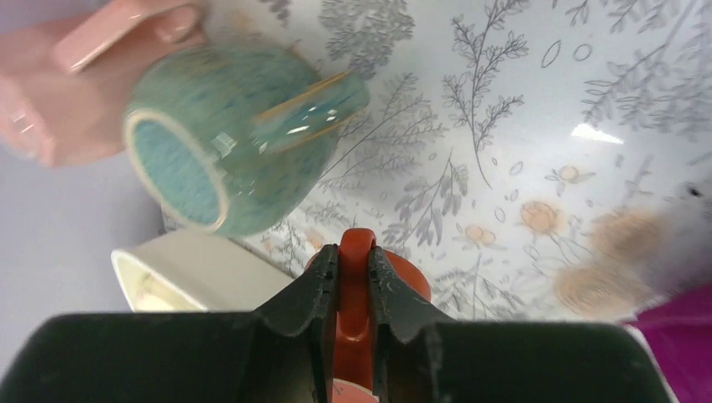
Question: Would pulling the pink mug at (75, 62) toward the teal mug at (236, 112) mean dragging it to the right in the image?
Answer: Yes

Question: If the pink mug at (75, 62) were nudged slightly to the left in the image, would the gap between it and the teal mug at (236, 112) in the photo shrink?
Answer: No

